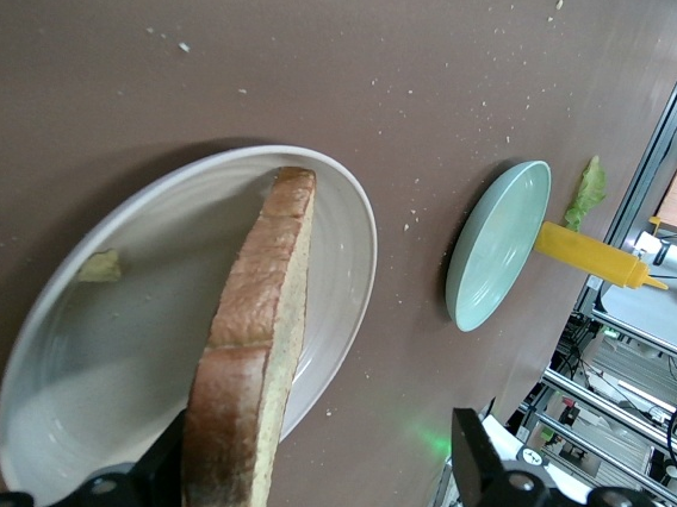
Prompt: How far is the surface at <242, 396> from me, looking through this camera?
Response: Roughly 0.124 m

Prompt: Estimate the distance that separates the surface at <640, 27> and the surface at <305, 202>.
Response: Roughly 0.732 m

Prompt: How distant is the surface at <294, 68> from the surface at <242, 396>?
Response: Roughly 0.155 m

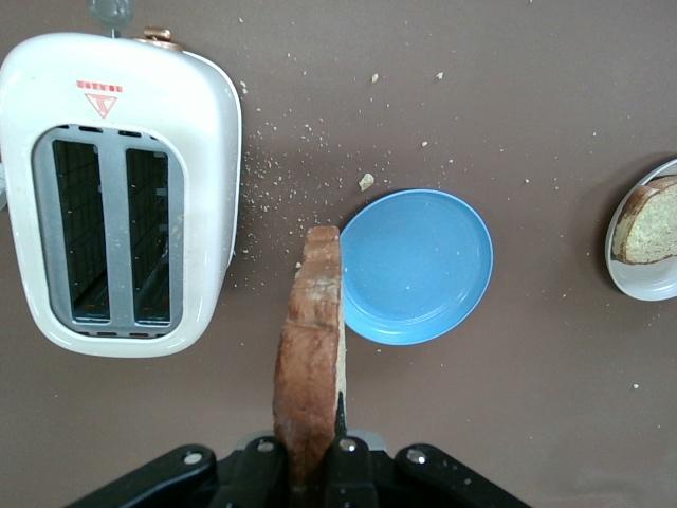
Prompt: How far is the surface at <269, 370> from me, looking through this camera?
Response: Roughly 0.528 m

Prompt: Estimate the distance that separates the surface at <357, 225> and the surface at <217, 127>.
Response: Roughly 0.215 m

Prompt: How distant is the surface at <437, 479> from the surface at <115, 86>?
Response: Roughly 0.258 m

